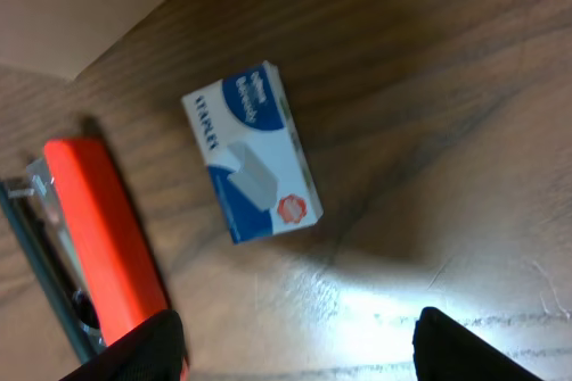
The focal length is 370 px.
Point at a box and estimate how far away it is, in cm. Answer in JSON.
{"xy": [239, 117], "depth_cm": 11.3}
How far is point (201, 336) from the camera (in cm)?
14.8
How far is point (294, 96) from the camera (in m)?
0.125
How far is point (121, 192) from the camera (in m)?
0.139
